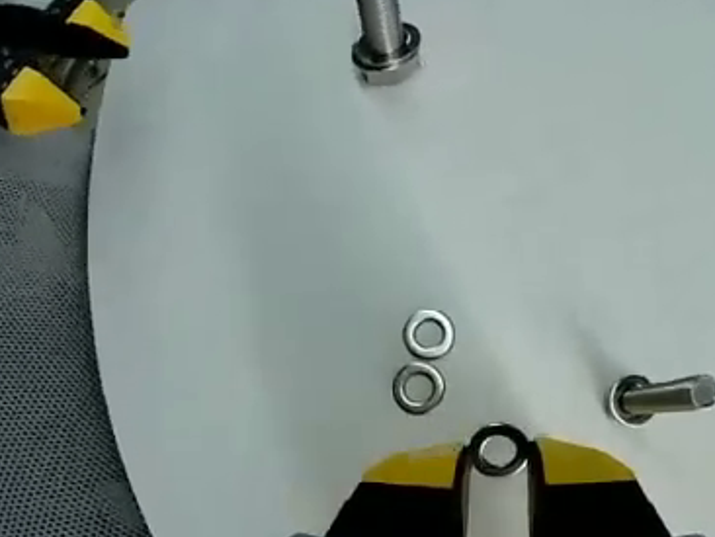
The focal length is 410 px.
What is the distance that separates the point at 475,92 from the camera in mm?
189

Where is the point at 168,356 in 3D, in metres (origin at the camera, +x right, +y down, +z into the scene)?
(-0.095, 0.041, 0.185)

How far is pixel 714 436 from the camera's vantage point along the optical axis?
10.8 cm

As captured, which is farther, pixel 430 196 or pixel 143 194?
pixel 143 194

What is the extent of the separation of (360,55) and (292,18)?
100 mm

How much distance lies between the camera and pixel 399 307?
162 millimetres

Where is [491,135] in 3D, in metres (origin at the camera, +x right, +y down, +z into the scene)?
(0.060, -0.063, 0.178)

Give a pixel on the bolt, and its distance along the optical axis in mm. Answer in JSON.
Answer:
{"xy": [667, 397], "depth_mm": 88}

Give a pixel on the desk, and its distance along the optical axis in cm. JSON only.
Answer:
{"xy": [710, 147], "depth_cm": 14.6}

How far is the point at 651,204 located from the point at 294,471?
0.192 m

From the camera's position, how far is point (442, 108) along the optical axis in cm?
19.0

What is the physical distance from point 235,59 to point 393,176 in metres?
0.161

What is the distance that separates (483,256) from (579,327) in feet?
0.156

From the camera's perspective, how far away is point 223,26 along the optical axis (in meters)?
0.276

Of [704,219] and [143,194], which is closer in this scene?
[704,219]

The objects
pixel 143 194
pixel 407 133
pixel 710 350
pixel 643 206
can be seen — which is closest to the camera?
pixel 710 350

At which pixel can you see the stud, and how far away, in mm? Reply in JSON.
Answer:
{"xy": [376, 18], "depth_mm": 174}

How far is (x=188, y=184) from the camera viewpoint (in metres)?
0.218

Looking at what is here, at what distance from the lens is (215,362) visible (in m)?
0.177

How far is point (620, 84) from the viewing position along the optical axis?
0.171 m
